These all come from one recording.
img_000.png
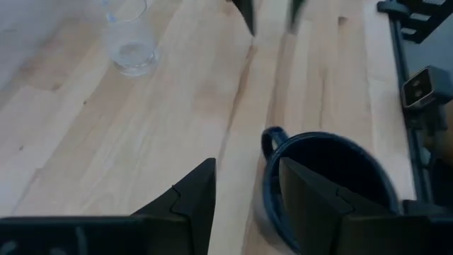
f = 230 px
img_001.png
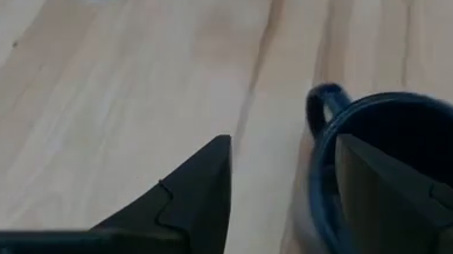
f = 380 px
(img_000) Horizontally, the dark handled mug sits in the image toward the right.
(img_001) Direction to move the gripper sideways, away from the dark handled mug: left.
